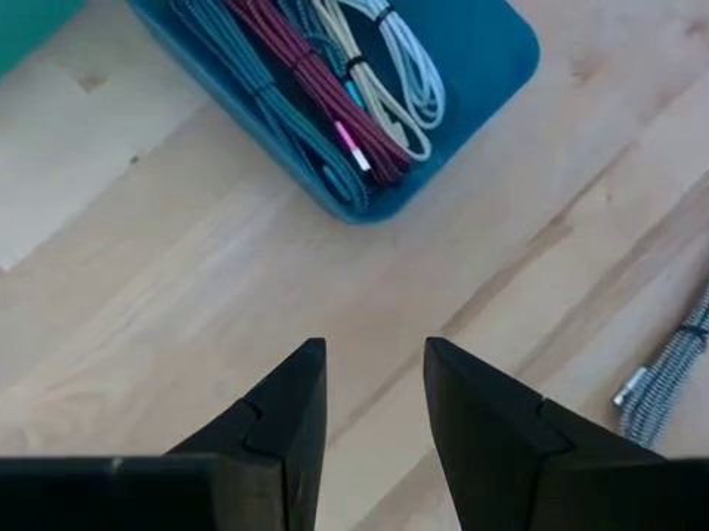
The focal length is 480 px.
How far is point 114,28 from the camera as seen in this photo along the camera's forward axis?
0.26 metres

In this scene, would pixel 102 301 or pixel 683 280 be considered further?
pixel 683 280

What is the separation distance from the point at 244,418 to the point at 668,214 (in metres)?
0.33

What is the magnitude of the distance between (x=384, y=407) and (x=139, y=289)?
0.503 ft

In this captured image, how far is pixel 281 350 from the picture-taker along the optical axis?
268 millimetres

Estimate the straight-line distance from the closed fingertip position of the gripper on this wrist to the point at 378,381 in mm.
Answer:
172

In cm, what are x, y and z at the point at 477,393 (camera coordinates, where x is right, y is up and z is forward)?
(2.0, -2.1, 7.8)

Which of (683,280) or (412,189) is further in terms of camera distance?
(683,280)

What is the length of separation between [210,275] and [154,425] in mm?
88

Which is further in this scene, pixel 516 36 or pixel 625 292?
pixel 625 292

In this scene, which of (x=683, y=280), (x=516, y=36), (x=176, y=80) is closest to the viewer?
(x=516, y=36)

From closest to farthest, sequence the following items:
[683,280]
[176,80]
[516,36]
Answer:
[516,36] < [176,80] < [683,280]

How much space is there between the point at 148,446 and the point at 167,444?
0.01 m

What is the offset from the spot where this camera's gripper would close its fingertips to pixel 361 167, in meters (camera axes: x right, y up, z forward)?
(-0.001, 0.072, 0.144)

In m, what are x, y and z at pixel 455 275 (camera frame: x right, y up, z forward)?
(0.059, -0.006, 0.285)

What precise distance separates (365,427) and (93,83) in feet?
0.81

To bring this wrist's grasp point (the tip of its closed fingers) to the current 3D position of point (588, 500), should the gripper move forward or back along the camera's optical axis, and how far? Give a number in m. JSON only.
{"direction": "back", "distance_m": 0.059}

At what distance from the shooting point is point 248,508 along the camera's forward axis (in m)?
0.04

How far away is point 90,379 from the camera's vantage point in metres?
0.25

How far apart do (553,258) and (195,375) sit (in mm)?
221

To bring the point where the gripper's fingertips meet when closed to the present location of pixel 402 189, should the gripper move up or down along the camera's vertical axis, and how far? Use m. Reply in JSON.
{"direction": "up", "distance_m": 0.062}

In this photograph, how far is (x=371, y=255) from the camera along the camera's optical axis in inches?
10.96

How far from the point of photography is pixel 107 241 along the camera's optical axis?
25.7 centimetres

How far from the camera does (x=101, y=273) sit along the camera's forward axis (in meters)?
0.26

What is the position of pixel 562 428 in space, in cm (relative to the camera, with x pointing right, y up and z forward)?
(2.8, -2.2, 6.7)

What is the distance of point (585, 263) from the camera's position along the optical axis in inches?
11.72

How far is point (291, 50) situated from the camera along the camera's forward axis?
0.26 meters
